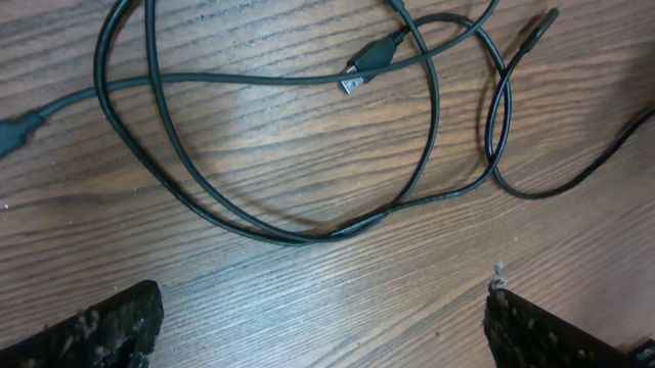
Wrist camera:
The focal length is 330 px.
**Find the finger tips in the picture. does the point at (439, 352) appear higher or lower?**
Lower.

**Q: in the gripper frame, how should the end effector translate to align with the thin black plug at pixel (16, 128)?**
Left by 14.3 cm, up by 2.9 cm.

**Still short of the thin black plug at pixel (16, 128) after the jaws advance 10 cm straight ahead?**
No.

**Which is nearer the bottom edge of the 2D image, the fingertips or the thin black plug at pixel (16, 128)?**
The fingertips.

